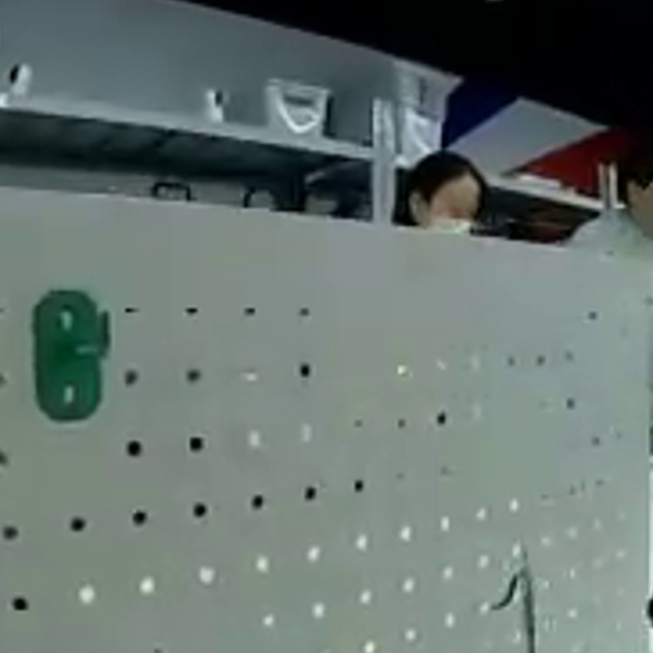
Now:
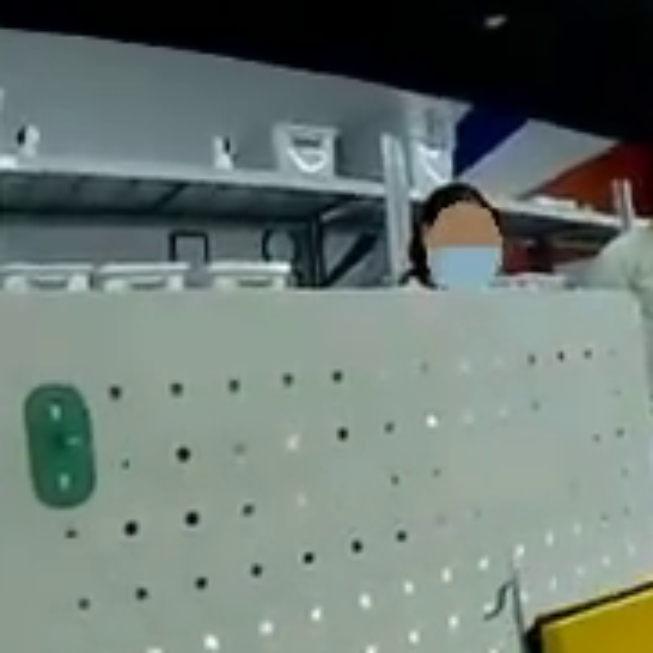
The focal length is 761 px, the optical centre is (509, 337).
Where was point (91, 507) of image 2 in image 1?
[94, 423]
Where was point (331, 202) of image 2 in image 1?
[317, 163]
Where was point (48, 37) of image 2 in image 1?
out of view
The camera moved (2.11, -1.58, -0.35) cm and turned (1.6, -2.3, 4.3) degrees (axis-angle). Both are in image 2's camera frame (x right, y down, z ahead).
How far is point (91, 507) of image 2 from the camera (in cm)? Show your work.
Match in image 1: (94, 423)
Lens distortion: too large to triangulate
Depth by eye: about 24.4 cm
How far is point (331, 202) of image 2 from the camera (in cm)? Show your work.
Match in image 1: (317, 163)
Lens distortion: too large to triangulate
Depth by eye: about 294.2 cm
